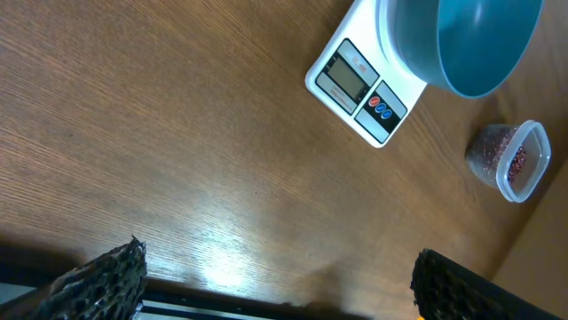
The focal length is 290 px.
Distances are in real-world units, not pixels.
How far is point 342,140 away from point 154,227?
9.08 inches

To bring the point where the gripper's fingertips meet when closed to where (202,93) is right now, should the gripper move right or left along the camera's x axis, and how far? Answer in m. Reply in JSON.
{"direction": "left", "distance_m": 0.072}

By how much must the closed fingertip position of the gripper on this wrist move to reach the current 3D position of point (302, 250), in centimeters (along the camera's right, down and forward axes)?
(2.4, 8.6, 29.0)

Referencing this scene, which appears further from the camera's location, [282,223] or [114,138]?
[282,223]

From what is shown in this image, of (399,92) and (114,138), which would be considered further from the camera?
(399,92)

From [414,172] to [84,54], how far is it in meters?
0.445

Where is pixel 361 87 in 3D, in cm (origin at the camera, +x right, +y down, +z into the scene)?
(8.6, -8.2, 32.3)

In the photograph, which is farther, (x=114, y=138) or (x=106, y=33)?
(x=114, y=138)

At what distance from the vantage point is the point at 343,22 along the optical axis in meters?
0.289

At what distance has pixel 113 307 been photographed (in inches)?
3.20

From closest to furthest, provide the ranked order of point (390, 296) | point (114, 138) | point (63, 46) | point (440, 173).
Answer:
point (63, 46)
point (114, 138)
point (440, 173)
point (390, 296)

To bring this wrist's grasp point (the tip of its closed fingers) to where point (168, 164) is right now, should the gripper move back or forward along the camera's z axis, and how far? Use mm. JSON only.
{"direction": "forward", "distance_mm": 166}

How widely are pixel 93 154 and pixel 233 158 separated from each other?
120 millimetres

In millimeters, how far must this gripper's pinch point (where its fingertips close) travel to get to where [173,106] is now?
197

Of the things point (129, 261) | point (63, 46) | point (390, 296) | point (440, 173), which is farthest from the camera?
point (390, 296)

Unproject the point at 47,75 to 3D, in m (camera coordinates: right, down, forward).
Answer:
(-0.167, -0.060, 0.200)

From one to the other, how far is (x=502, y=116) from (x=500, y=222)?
317 millimetres

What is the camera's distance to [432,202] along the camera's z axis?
51.5cm

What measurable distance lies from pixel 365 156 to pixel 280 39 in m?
0.193

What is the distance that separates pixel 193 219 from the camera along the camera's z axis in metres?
0.291

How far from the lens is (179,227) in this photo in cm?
28.7

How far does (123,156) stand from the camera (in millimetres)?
241

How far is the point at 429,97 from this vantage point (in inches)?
16.48

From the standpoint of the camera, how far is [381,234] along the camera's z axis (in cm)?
46.6

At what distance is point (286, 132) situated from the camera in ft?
1.030

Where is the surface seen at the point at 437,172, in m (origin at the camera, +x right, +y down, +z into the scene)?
(0.264, 0.021, 0.494)

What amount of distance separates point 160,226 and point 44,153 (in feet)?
0.363
